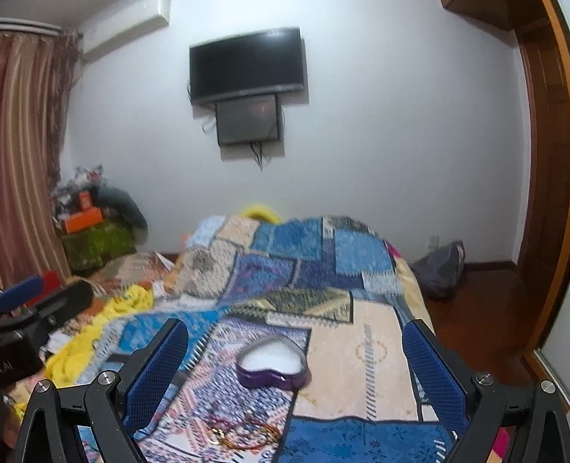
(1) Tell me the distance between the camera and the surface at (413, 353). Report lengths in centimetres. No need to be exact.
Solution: 10
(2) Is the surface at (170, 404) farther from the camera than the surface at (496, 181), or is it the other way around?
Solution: surface at (496, 181)
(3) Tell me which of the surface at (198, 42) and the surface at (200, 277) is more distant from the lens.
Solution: surface at (198, 42)
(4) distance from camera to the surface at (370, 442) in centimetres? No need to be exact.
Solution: 21
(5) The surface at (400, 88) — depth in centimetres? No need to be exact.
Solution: 138
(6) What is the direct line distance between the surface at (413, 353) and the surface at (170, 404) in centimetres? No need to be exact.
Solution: 34
